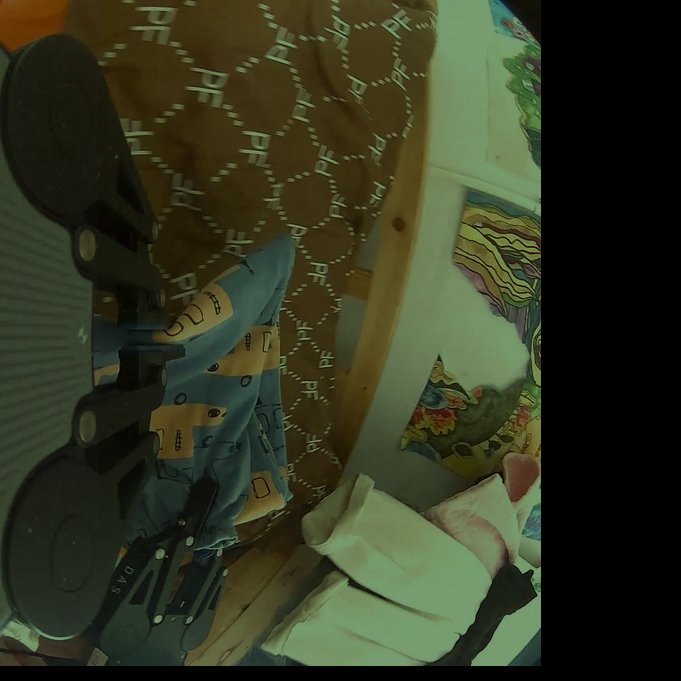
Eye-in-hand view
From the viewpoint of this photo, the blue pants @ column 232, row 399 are 22 centimeters away.
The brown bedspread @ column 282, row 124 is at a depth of 23 centimeters.
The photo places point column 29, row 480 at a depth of 4 centimeters.
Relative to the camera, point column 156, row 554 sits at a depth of 15 centimeters.
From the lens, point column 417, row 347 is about 51 centimeters away.
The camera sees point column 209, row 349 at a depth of 17 centimeters.
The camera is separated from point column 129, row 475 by 8 centimeters.
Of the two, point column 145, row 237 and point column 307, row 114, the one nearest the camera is point column 145, row 237.
